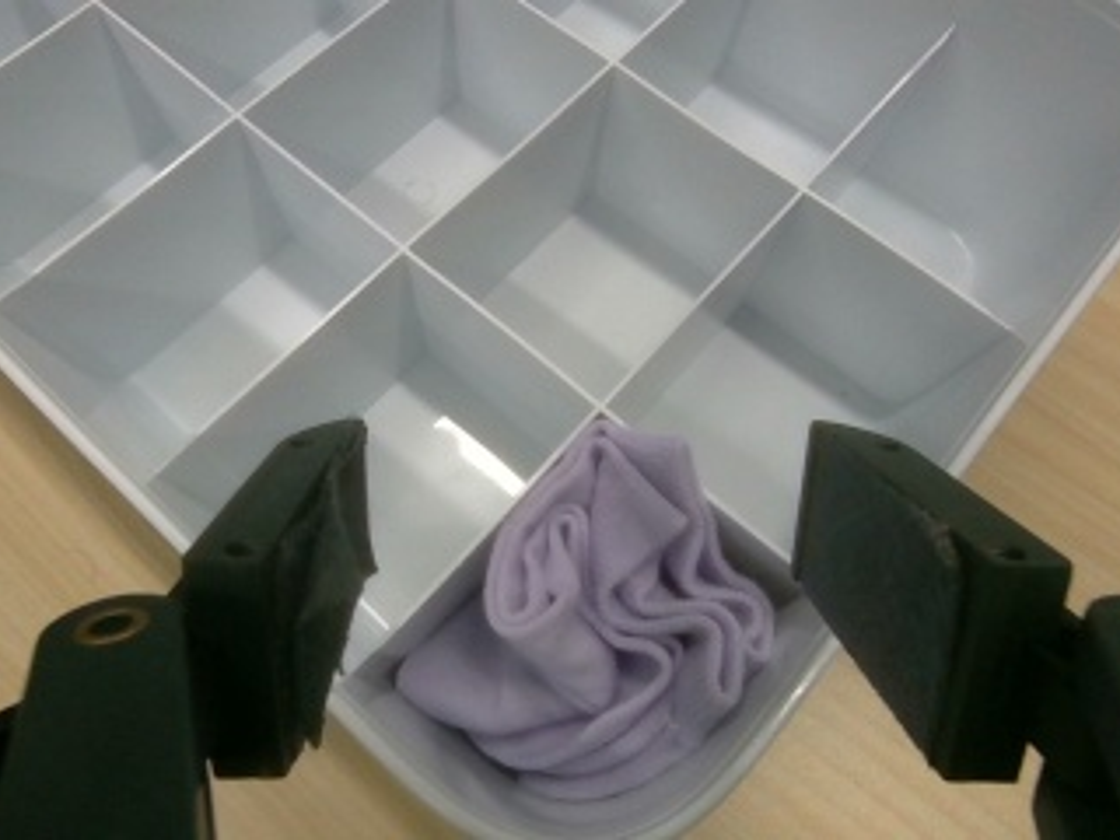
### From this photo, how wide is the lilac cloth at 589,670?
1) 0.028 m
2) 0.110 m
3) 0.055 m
3) 0.055 m

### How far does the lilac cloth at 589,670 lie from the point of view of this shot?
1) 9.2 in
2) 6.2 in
2) 6.2 in

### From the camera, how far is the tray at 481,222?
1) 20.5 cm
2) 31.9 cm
1) 20.5 cm

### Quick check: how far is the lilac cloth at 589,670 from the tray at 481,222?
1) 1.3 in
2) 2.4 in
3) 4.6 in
3) 4.6 in

